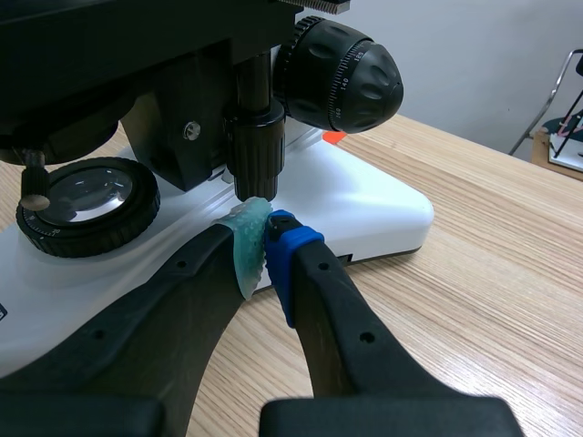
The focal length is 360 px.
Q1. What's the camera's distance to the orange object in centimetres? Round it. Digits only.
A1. 37

